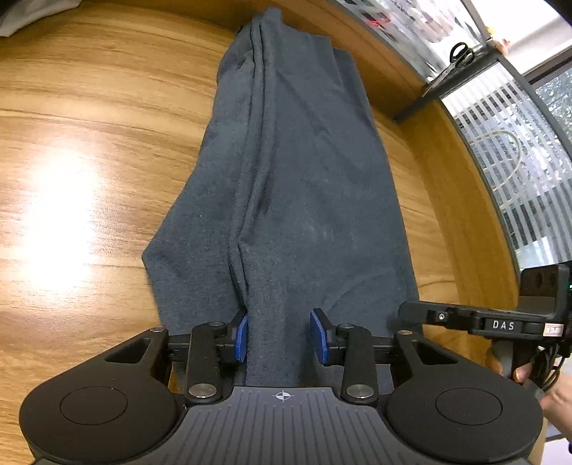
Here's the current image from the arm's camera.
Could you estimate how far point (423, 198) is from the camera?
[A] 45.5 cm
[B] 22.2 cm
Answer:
[A]
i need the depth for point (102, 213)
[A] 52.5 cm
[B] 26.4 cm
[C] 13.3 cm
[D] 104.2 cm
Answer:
[C]
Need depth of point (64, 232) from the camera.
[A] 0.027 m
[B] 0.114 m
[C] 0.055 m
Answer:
[B]
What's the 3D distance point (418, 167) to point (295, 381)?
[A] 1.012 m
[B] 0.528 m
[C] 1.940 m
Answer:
[B]
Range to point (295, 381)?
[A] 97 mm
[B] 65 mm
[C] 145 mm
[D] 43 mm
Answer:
[C]
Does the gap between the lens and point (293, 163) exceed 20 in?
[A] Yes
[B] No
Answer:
[B]
